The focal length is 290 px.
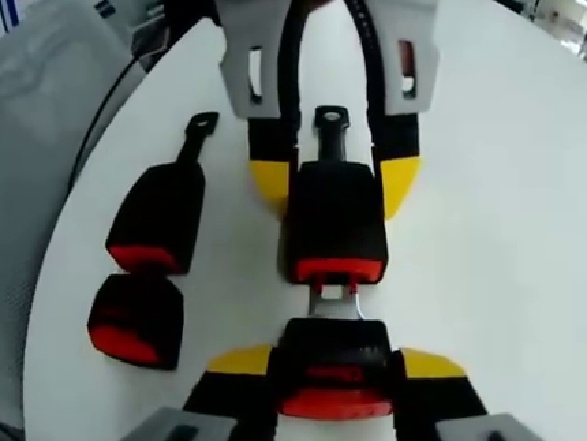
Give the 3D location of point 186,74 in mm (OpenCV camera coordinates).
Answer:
(-140, -183, 315)

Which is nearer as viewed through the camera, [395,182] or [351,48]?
[395,182]

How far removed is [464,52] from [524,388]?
1.551 ft

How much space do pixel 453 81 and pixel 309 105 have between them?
0.648 feet

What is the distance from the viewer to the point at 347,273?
140 mm

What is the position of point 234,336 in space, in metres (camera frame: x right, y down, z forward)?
(-0.033, 0.061, 0.143)

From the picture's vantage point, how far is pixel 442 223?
17.5 cm

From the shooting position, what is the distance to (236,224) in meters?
0.183

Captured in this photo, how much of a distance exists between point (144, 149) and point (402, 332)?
0.251 m

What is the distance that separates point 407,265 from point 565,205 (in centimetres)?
18.5

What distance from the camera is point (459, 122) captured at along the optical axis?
0.782 ft

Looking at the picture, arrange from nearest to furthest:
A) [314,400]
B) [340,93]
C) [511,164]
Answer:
[314,400] < [511,164] < [340,93]

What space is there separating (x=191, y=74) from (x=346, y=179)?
0.271 m

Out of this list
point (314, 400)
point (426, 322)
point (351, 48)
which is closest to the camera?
point (314, 400)

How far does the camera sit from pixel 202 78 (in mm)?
303

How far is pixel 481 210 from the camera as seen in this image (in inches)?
7.03

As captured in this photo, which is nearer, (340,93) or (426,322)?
(426,322)

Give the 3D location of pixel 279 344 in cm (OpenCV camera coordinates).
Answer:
(-0.8, 6.2, 13.5)

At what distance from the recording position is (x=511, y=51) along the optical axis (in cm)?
39.1

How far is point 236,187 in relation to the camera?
0.659 feet

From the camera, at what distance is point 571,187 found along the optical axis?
0.188 m

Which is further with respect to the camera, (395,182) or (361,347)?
(395,182)

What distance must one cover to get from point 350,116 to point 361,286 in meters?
0.156
